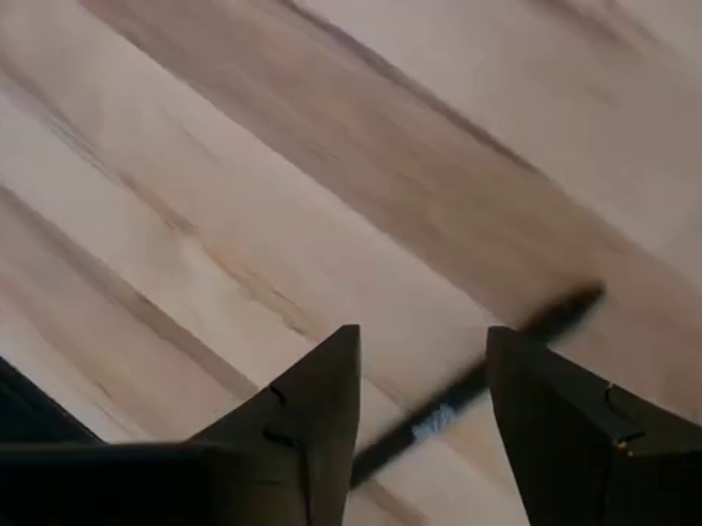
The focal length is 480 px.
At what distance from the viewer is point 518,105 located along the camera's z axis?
13.0 cm

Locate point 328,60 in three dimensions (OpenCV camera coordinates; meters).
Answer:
(-0.007, -0.062, 0.147)

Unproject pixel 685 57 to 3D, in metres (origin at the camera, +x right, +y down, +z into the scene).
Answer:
(0.083, -0.051, 0.112)

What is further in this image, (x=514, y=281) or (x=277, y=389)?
(x=514, y=281)

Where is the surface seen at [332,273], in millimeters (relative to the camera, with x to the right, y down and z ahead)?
(-6, 4, 169)

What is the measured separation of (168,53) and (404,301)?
0.387 ft

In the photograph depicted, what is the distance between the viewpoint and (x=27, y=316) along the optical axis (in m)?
0.245

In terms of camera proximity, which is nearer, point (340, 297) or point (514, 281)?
point (514, 281)

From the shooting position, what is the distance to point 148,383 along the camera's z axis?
22.5 cm

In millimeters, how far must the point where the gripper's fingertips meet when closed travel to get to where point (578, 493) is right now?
48

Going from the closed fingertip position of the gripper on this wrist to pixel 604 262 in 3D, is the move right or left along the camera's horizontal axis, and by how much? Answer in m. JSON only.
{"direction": "right", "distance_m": 0.055}

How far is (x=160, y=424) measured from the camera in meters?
0.231

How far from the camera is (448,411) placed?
16.8 cm

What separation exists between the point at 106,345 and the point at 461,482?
170 millimetres

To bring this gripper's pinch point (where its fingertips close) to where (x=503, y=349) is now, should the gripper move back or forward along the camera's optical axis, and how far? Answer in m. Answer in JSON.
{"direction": "back", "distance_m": 0.018}

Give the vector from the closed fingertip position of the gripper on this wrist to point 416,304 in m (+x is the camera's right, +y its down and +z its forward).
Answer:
(0.004, -0.005, 0.052)

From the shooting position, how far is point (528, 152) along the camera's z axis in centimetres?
13.2

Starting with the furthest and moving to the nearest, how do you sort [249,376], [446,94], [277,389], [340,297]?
[249,376]
[340,297]
[446,94]
[277,389]

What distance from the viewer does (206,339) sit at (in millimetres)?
202

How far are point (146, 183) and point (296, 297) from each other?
7.4 centimetres

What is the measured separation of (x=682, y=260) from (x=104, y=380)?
246 mm

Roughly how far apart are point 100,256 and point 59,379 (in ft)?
0.276

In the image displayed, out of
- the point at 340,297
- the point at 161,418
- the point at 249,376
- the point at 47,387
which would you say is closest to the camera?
the point at 340,297

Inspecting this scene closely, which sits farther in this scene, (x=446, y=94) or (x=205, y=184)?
(x=205, y=184)

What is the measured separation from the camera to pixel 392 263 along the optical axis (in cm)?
15.9

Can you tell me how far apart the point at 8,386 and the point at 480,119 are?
10.98 inches

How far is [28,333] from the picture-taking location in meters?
0.249
